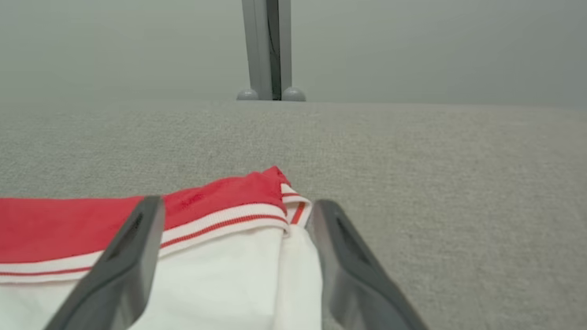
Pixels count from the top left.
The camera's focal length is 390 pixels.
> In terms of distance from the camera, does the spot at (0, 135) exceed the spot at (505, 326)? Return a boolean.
true
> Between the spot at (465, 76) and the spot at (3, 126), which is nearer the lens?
the spot at (3, 126)
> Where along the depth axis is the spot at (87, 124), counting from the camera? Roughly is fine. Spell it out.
thirty-three centimetres
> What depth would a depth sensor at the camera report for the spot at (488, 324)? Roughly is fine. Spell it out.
sixteen centimetres
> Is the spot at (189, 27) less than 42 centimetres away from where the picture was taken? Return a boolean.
false
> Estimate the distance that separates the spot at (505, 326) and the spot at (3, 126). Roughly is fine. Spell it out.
forty-two centimetres
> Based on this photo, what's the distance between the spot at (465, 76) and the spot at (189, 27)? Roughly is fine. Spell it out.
forty-three centimetres
